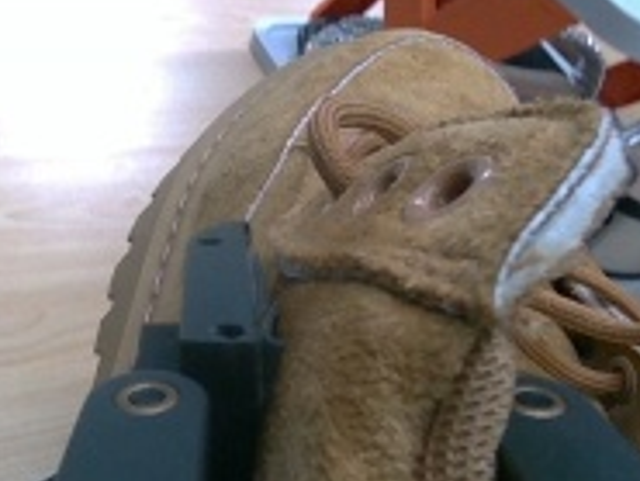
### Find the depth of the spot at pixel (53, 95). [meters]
about 0.414 meters

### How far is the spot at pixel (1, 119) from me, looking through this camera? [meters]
about 0.388 meters

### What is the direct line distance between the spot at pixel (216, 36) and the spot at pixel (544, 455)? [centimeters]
about 46.4 centimeters

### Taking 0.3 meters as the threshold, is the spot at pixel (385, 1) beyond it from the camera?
yep

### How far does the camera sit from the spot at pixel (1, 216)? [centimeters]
about 34.5 centimeters

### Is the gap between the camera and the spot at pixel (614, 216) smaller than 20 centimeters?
nope

